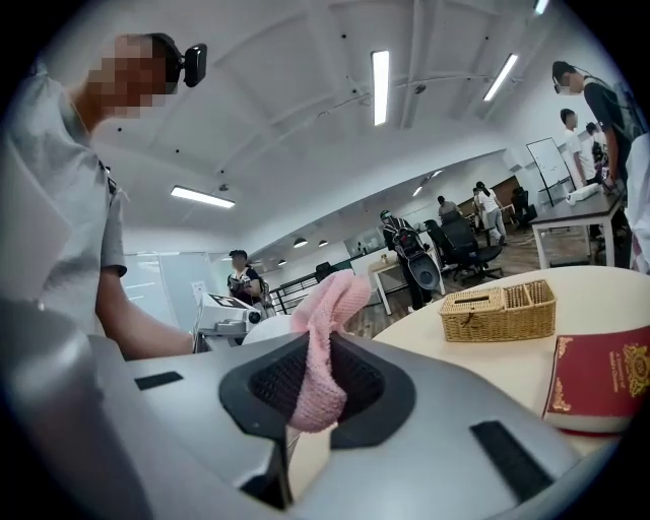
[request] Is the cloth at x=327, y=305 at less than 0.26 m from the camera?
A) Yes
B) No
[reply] A)
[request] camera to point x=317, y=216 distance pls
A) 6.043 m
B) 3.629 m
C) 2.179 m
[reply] B)
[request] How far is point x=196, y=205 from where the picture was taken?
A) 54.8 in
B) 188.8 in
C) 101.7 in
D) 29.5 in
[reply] C)
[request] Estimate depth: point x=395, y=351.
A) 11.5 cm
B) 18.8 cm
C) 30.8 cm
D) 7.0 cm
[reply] D)
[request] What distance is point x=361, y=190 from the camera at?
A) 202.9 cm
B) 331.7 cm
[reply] B)
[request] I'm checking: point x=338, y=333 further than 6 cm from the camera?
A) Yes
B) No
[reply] A)
